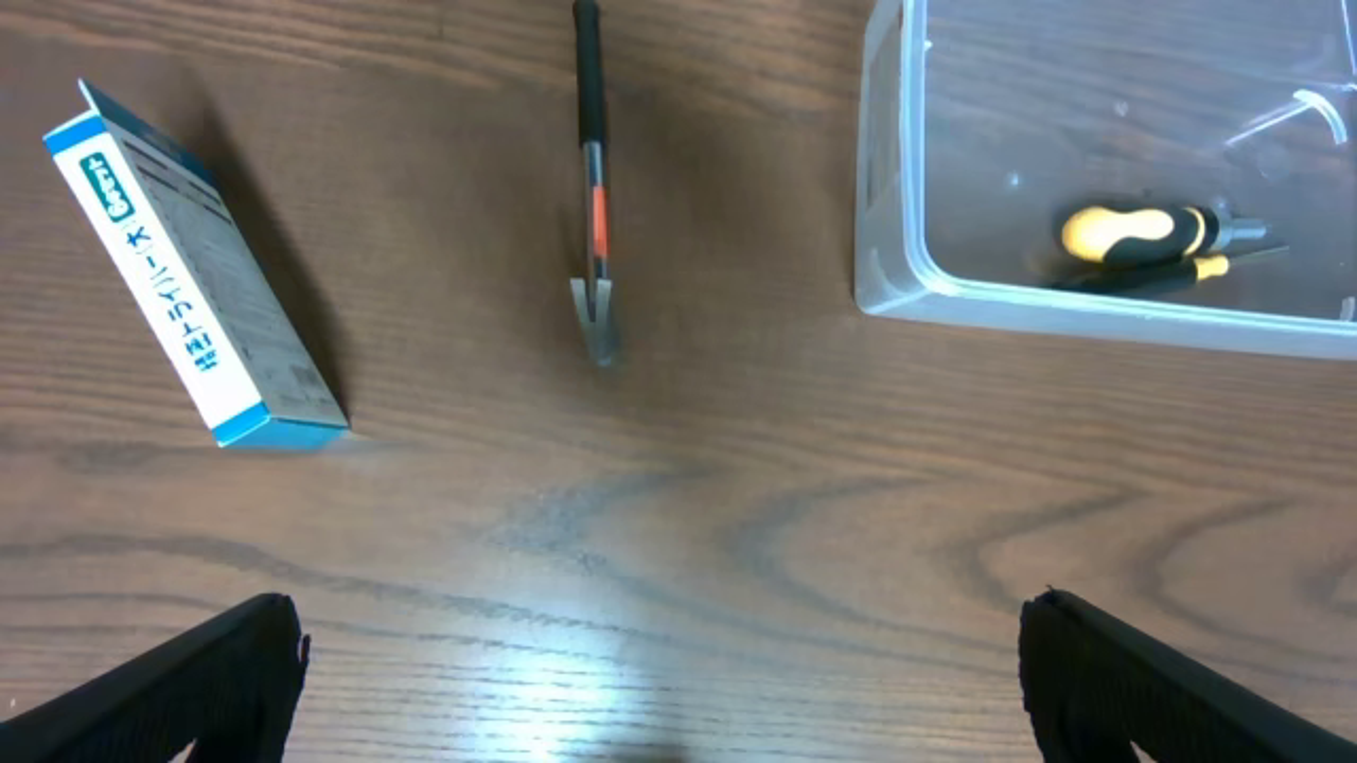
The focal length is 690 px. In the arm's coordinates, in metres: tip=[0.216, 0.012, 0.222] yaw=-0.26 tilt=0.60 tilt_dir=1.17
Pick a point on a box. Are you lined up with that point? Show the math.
Box: pixel (143, 189)
Spot straight below the gripper: (630, 522)
Gap right in the picture ≈ -0.184 m
Gap up in the picture ≈ 0.122 m
Picture right, in the arm's axes = (cos(yaw), sin(yaw)) = (cos(-0.26), sin(-0.26)) = (0.966, -0.257)
Picture up, in the arm's axes = (-sin(yaw), cos(yaw)) = (0.257, 0.966)
Move = gap right × picture right + gap up × picture up = -0.184 × (0.966, -0.257) + 0.122 × (0.257, 0.966) = (-0.146, 0.165) m
Target = tip + move = (0.216, 0.012) + (-0.146, 0.165) = (0.070, 0.177) m
Distance to move = √((-0.146)² + 0.165²) = 0.220 m
Lined up (within 0.02 m)? 0.220 ≥ 0.02, so no
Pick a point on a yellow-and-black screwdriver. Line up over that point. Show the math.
Yellow-and-black screwdriver: pixel (1141, 236)
Spot straight below the gripper: (630, 522)
Gap right in the picture ≈ 0.252 m
Gap up in the picture ≈ 0.143 m
Picture right, in the arm's axes = (cos(yaw), sin(yaw)) = (cos(-0.26), sin(-0.26)) = (0.966, -0.257)
Picture up, in the arm's axes = (-sin(yaw), cos(yaw)) = (0.257, 0.966)
Move = gap right × picture right + gap up × picture up = 0.252 × (0.966, -0.257) + 0.143 × (0.257, 0.966) = (0.280, 0.073) m
Target = tip + move = (0.216, 0.012) + (0.280, 0.073) = (0.496, 0.085) m
Distance to move = √(0.280² + 0.073²) = 0.289 m
Already lined up (within 0.02 m)? 0.289 ≥ 0.02, so no
